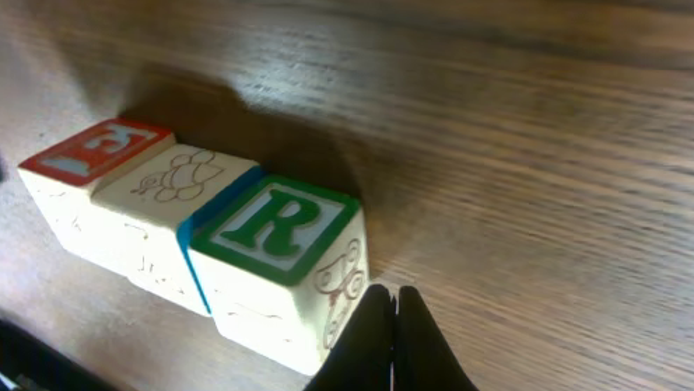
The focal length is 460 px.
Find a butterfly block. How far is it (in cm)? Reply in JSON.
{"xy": [277, 252], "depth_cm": 9.7}
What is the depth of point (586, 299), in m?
0.095
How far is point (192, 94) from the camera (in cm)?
12.2
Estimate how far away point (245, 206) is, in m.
0.109
